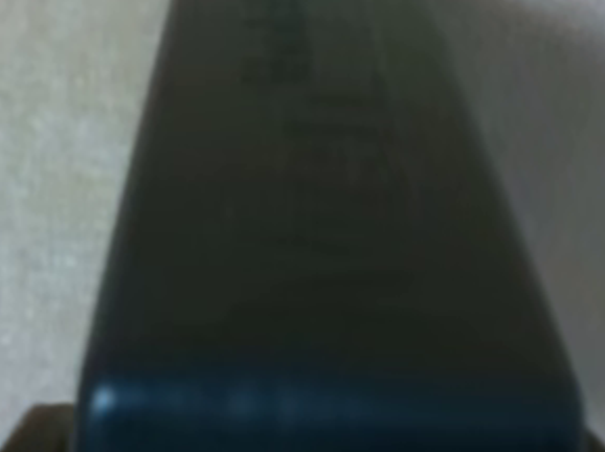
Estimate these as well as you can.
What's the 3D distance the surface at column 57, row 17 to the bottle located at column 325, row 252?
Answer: approximately 8.3 cm
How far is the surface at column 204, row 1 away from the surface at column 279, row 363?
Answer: approximately 7.1 cm
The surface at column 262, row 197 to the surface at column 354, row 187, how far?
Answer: approximately 0.9 cm
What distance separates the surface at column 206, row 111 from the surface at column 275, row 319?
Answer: approximately 3.5 cm
